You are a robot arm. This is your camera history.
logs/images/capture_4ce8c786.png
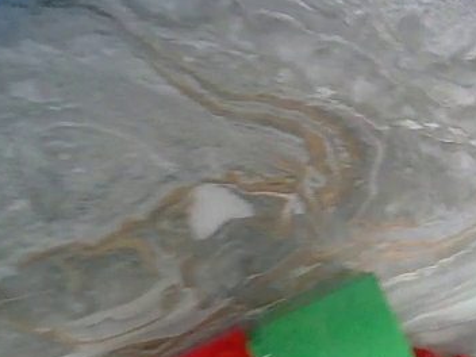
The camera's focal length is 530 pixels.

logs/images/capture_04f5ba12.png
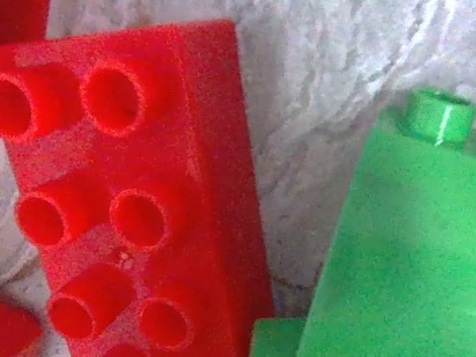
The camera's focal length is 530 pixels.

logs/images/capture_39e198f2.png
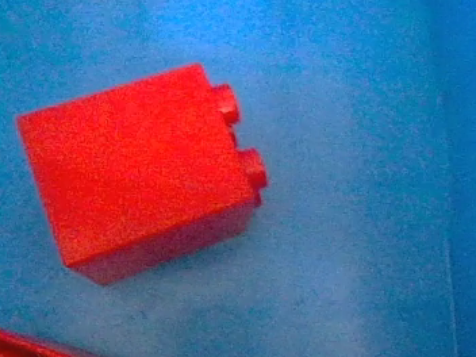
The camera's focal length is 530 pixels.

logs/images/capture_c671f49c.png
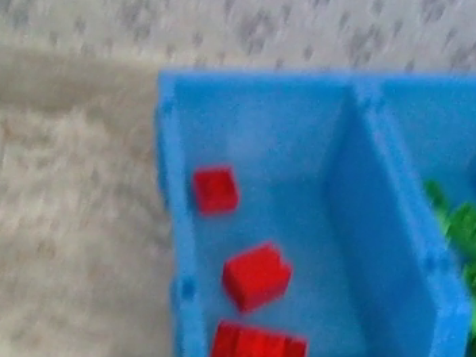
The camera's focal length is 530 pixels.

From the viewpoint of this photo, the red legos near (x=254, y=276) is 37.6 cm away.
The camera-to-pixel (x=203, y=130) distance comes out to 42.2 cm.
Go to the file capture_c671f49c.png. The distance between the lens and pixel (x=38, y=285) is 39.4 cm.
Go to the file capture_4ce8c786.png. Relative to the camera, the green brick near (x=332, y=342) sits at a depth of 14.9 cm.
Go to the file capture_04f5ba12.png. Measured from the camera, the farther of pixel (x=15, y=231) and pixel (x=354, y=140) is pixel (x=15, y=231).
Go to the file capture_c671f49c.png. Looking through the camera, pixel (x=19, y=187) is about 44.8 cm away.
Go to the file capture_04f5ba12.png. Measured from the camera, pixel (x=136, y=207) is 7.2 cm away.
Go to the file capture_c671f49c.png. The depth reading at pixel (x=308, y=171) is 47.4 cm.
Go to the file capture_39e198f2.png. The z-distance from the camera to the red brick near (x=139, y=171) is 10.8 cm.
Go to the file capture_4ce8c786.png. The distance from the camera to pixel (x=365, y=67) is 19.4 cm.
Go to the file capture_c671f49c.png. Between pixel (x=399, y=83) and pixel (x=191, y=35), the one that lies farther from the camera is pixel (x=191, y=35).
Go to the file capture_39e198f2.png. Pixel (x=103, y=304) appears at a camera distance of 13.0 cm.
